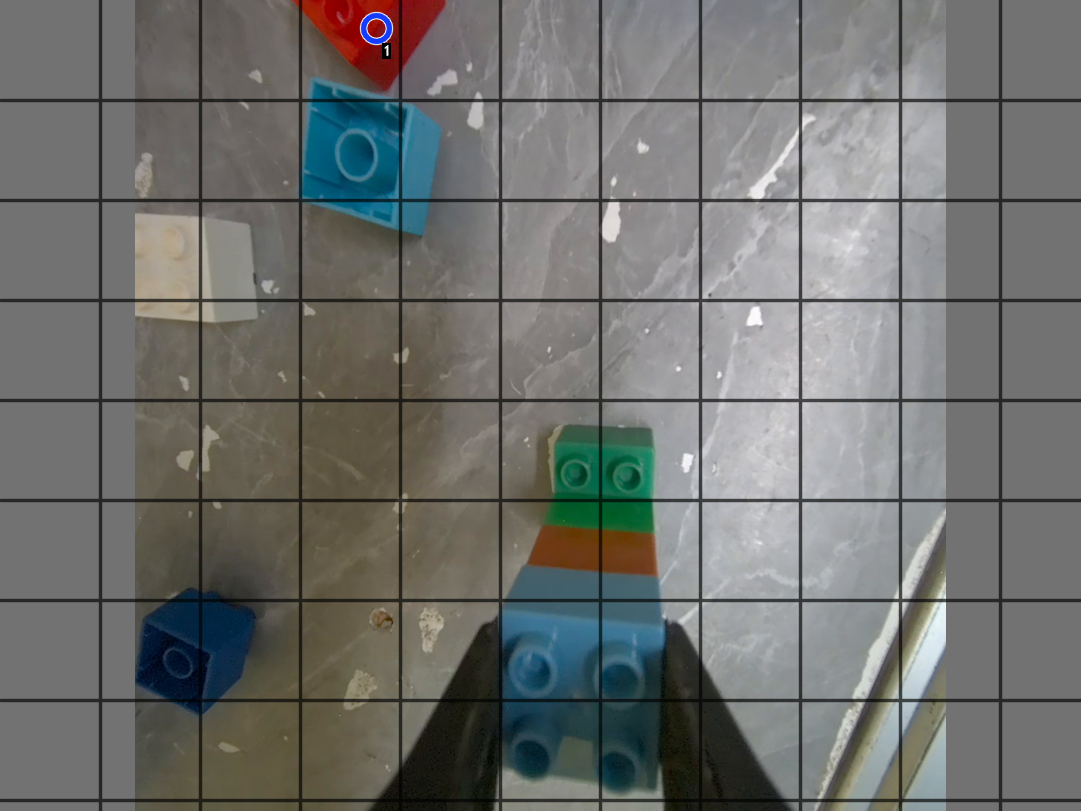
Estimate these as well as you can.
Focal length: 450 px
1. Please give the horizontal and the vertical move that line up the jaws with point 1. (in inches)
2.1 inches to the left; 4.6 inches up
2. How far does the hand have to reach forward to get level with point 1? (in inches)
about 3.6 inches
